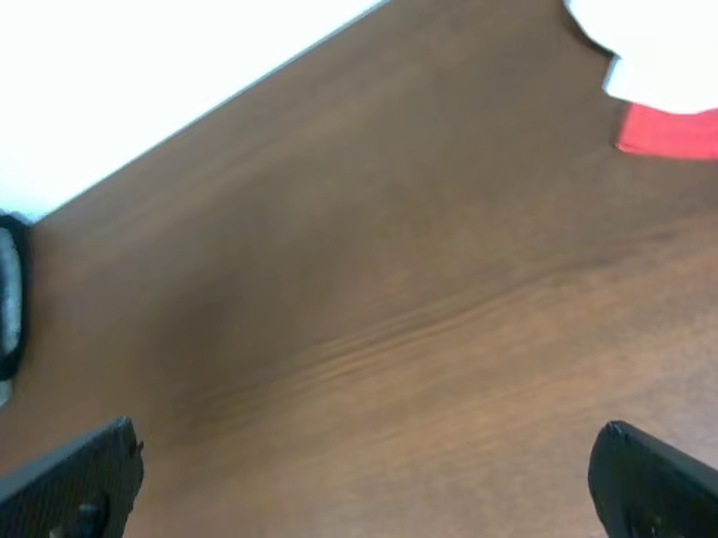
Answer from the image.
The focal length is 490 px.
* **distance camera to the spot at pixel x=516, y=504 (centimeters):** 36.8
* **the spot at pixel x=289, y=286 → the spot at pixel x=51, y=180 length (centimeters):** 44.4
* **farther from camera (the spot at pixel x=418, y=87 vs the spot at pixel x=615, y=363):** spot at pixel x=418, y=87
* **more distant of the spot at pixel x=289, y=286 / the spot at pixel x=676, y=395:** spot at pixel x=289, y=286
* **the spot at pixel x=51, y=180 depth from viewpoint (centimeters):** 71.0
* **true distance the spot at pixel x=615, y=363 to the spot at pixel x=168, y=335 (centimeters):** 47.1
* **the spot at pixel x=168, y=335 depth (from camera) (centimeters):** 57.6
